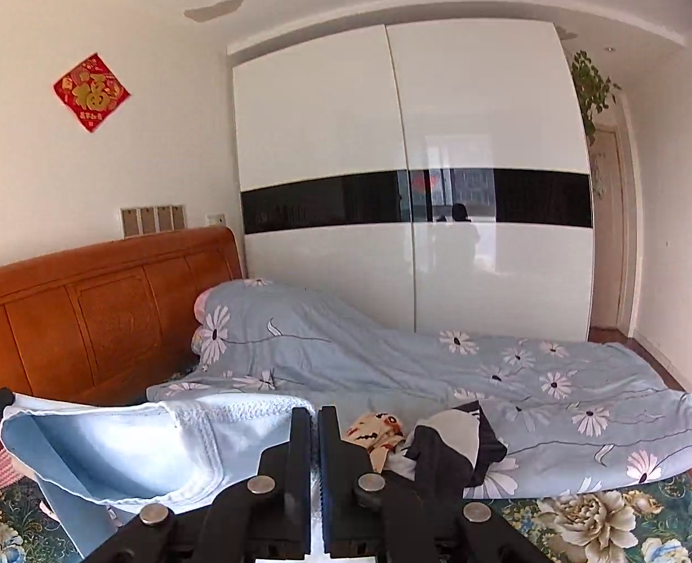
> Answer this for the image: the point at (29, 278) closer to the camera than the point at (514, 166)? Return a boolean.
True
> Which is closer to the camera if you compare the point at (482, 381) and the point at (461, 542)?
The point at (461, 542).
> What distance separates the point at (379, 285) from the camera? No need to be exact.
1870 mm.
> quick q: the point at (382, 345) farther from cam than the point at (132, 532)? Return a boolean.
True
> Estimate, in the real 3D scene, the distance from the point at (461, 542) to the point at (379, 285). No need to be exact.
1820 mm.
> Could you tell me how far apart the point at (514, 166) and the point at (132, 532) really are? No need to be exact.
1879 mm.
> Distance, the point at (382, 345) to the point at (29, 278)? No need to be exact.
1322 mm.
